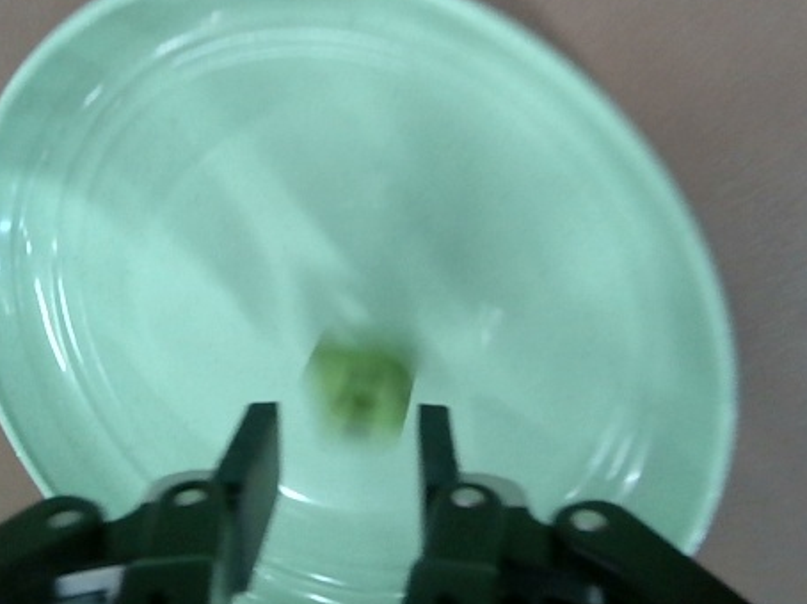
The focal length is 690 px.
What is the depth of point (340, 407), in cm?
18.1
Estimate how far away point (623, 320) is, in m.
0.164
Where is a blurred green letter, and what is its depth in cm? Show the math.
Pixel: (359, 388)
Edges: (346, 435), (370, 329)
Size in pixels = sqrt((370 - 346)^2 + (435 - 329)^2) = 109 px
True size ≈ 2.8 cm
Distance from the camera = focal length * true size / size in pixels = 690 * 2.8 / 109 = 17.7 cm
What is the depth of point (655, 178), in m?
0.131
